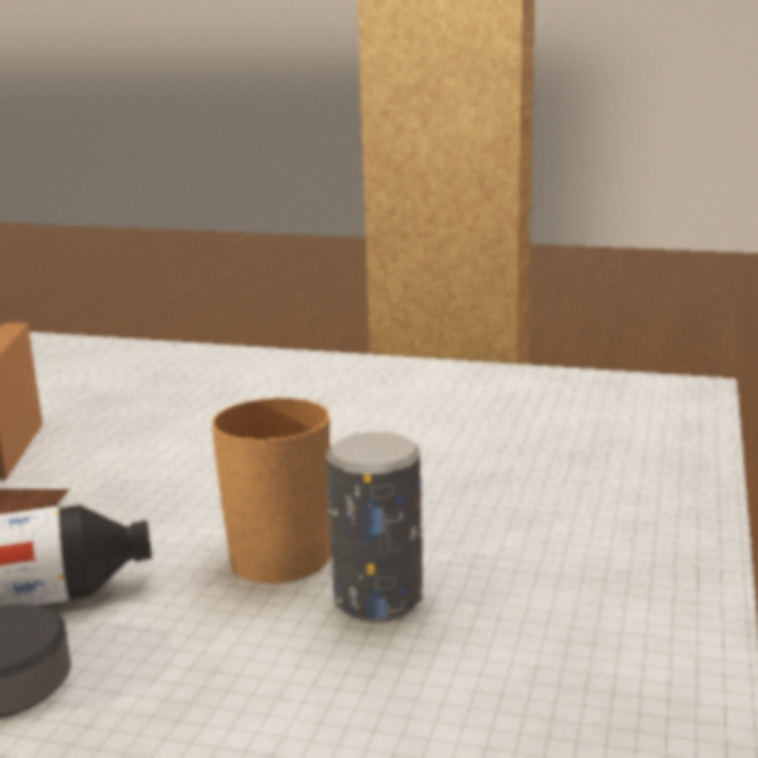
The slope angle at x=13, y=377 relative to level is 90°.
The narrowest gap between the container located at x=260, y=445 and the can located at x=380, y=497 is 26 mm.
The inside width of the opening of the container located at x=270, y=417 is 85 mm.
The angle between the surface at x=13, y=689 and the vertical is 0°.
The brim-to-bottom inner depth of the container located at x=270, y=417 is 117 mm.
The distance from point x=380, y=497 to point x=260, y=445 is 104 mm.
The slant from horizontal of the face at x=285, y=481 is 88°.
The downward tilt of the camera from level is 19°.
